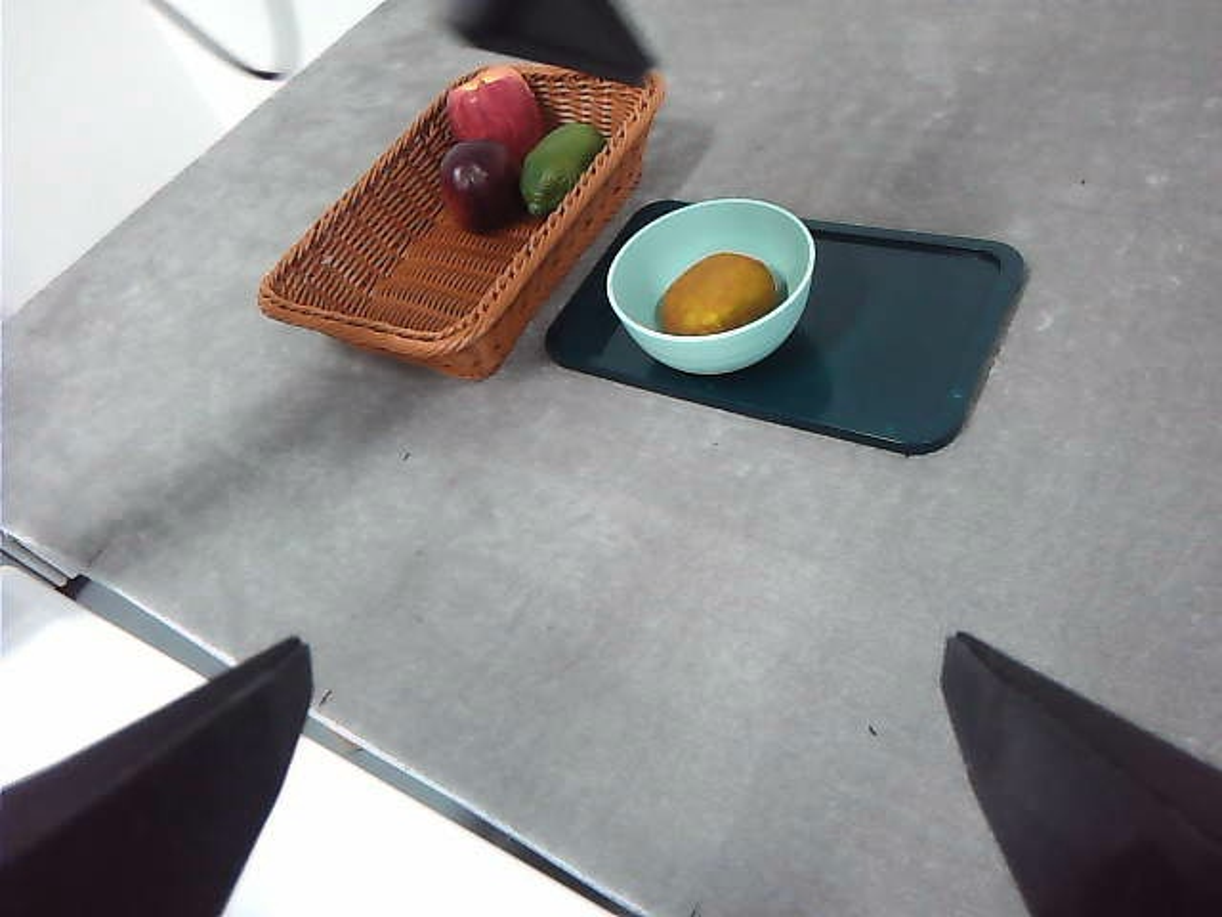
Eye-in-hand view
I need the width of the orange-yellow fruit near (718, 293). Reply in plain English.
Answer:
The real-world width of the orange-yellow fruit near (718, 293) is close to 7.1 cm.
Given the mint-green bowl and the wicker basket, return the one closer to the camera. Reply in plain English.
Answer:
In this photo, of the mint-green bowl and the wicker basket, the one closer to the camera is the mint-green bowl.
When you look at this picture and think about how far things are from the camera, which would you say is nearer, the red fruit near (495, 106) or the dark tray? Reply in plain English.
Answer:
When the red fruit near (495, 106) and the dark tray are compared by distance to the camera, the closer is the dark tray.
